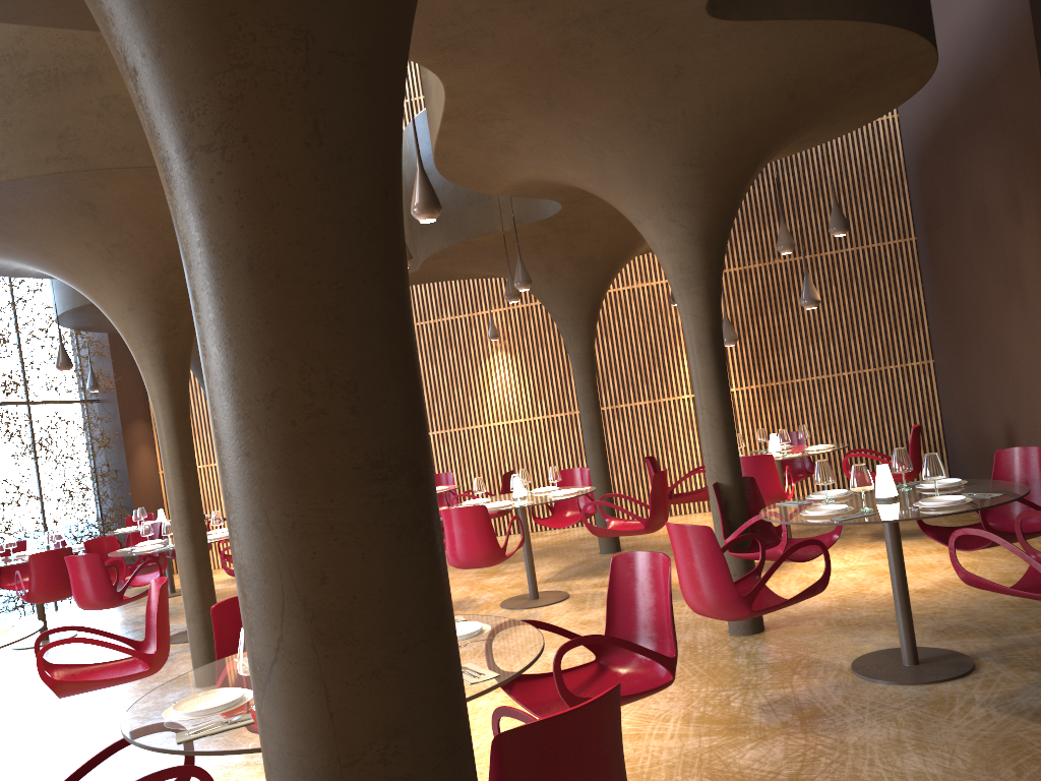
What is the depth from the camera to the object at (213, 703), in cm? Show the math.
Edges: (163, 712), (251, 693)
Physical span parallel to the image plane ≈ 33.9 cm
Span in the image = √((251 - 163)² + (712 - 693)²) = 90 px
Focal length ≈ 900 px
Distance = focal length × physical span / span in the image = 900 × 33.9 / 90 = 339.0 cm
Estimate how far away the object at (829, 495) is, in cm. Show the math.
Edges: (806, 496), (851, 493)
Physical span parallel to the image plane ≈ 32.4 cm
Span in the image = √((851 - 806)² + (496 - 493)²) = 45 px
Distance = focal length × physical span / span in the image = 900 × 32.4 / 45 = 648.0 cm
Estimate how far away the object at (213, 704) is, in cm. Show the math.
Edges: (163, 713), (252, 693)
Physical span parallel to the image plane ≈ 34.5 cm
Span in the image = √((252 - 163)² + (713 - 693)²) = 91 px
Distance = focal length × physical span / span in the image = 900 × 34.5 / 91 = 341.2 cm
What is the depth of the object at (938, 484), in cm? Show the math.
Edges: (916, 488), (966, 480)
Physical span parallel to the image plane ≈ 34.6 cm
Span in the image = √((966 - 916)² + (488 - 480)²) = 51 px
Distance = focal length × physical span / span in the image = 900 × 34.6 / 51 = 610.6 cm
